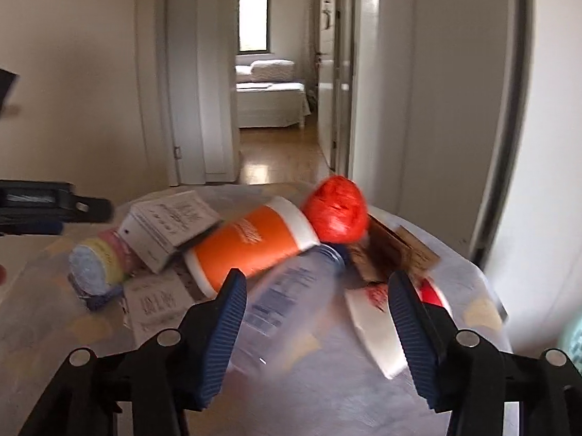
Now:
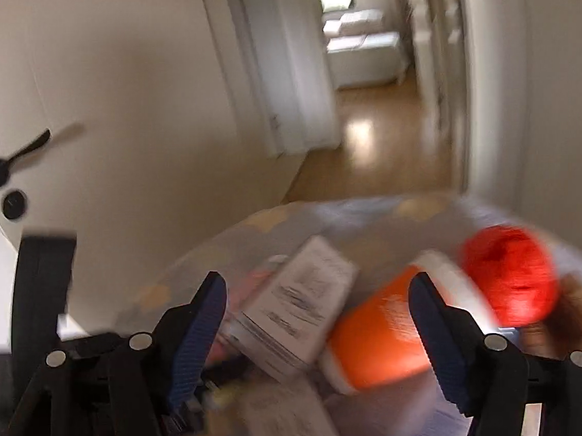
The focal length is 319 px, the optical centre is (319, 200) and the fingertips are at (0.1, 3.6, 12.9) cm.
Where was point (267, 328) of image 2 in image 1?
[149, 219]
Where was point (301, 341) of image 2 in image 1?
[173, 234]
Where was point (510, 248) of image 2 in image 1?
[330, 185]
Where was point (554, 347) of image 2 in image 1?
[379, 268]
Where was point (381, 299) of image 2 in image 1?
[235, 221]
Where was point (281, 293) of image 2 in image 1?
[162, 207]
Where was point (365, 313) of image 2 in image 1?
[222, 229]
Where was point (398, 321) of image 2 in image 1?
[246, 230]
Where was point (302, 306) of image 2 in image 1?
[176, 218]
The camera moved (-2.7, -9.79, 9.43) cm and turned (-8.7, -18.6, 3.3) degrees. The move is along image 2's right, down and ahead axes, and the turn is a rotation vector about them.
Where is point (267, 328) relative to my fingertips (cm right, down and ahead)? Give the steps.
Match in image 1: (149, 219)
Lens distortion: large, but it mostly cancels out here
With the camera's turn undone = (149, 219) rotated by (8.7, 18.6, -3.3) degrees = (266, 177)
Parallax in y = 177 - 328 = -151 px
Pixels from centre = 177 - 200 = -23 px
Depth = (focal length * move down - pixels from centre * move ahead) / parallax = (319 * (-9.79) - (-23) * 9.43) / (-151) = (-3123.01 - (-216.89)) / (-151) = -2906.12 / (-151) = 19.2 cm
Right of the camera ~ -3.4 cm
Down from the camera ~ 8.3 cm
From the fingertips = (right, down, depth) - fingertips = (-3.4, 8.3, 19.2) - (0.1, 3.6, 12.9) = (-3.5, 4.7, 6.3) cm
Between the fingers? no
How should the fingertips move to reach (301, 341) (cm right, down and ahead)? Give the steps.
Match in image 1: (173, 234)
Lens distortion: large, but it mostly cancels out here
With the camera's turn undone = (173, 234) rotated by (8.7, 18.6, -3.3) degrees = (287, 189)
Parallax in y = 189 - 341 = -152 px
Pixels from centre = 189 - 200 = -11 px
Depth = (focal length * move down - pixels from centre * move ahead) / parallax = (319 * (-9.79) - (-11) * 9.43) / (-152) = (-3123.01 - (-103.73)) / (-152) = -3019.28 / (-152) = 19.9 cm
Right of the camera ~ -1.2 cm
Down from the camera ~ 9.5 cm
From the fingertips = (right, down, depth) - fingertips = (-1.2, 9.5, 19.9) - (0.1, 3.6, 12.9) = (-1.3, 5.9, 7.0) cm
Between the fingers? no
